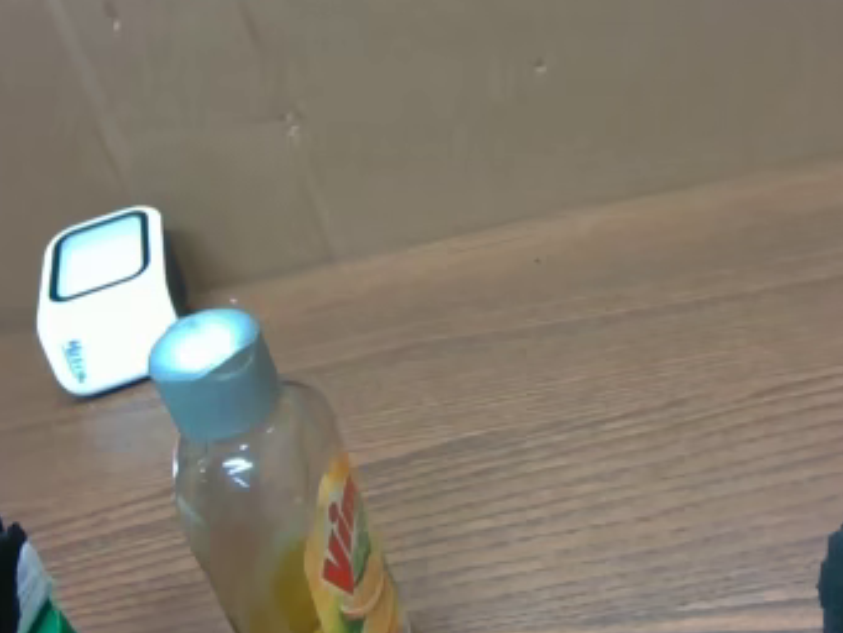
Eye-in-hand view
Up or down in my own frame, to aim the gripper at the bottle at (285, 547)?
down
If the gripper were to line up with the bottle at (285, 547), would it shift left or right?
left
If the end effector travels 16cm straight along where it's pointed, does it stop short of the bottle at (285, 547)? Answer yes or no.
no
